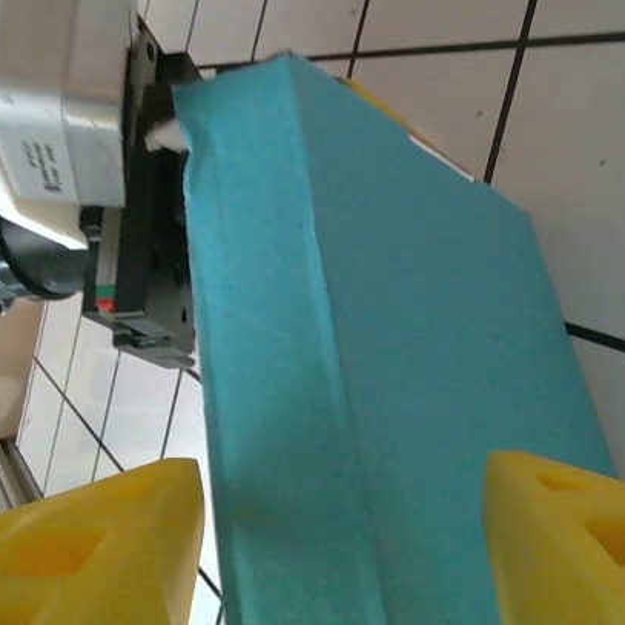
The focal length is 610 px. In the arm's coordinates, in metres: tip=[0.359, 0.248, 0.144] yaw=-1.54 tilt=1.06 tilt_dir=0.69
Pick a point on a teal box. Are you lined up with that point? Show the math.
Teal box: pixel (366, 426)
Spot straight below the gripper: (340, 486)
Gap right in the image ~ 0.008 m
Gap up in the image ~ 0.009 m
Image right, in the arm's axes = (cos(yaw), sin(yaw)) = (cos(-1.54), sin(-1.54)) = (0.031, -1.000)
Image up, in the arm's axes = (-sin(yaw), cos(yaw)) = (1.000, 0.031)
Move = gap right * image right + gap up * image up = 0.008 * (0.031, -1.000) + 0.009 * (1.000, 0.031) = (0.009, -0.008) m
Goal = tip + move = (0.359, 0.248) + (0.009, -0.008) = (0.368, 0.240) m
Length of the move = sqrt(0.009**2 + (-0.008)**2) = 0.012 m
Lined up (within 0.02 m)? 0.012 < 0.02, so yes
